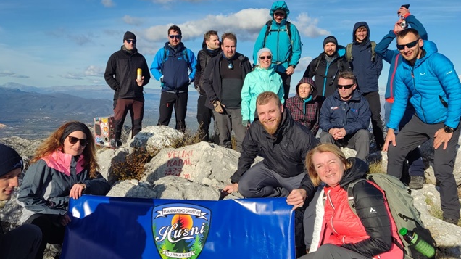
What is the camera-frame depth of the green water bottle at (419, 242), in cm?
312.3
